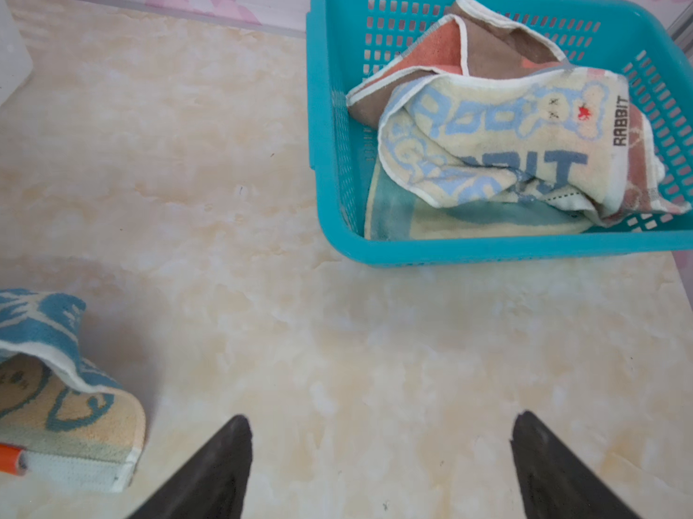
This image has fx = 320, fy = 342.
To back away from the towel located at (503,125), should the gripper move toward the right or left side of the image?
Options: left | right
left
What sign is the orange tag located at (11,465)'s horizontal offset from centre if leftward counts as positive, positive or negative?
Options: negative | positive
positive
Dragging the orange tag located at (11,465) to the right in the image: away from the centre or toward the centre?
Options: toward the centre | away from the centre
toward the centre
